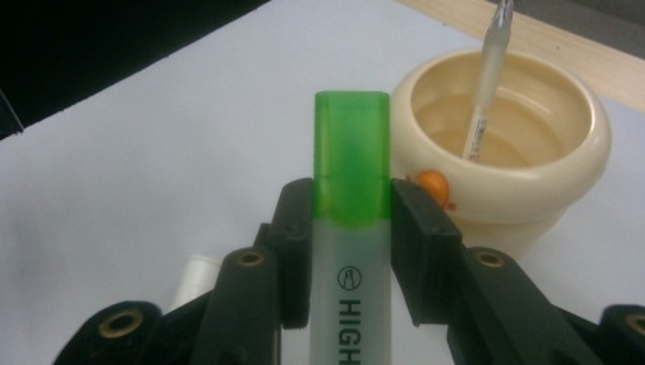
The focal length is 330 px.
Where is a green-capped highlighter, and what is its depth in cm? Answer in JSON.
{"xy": [350, 294], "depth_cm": 8.0}
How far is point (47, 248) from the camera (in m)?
0.259
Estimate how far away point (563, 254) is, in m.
0.208
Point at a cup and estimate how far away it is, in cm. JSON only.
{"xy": [511, 192], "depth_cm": 13.2}
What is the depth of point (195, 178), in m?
0.280
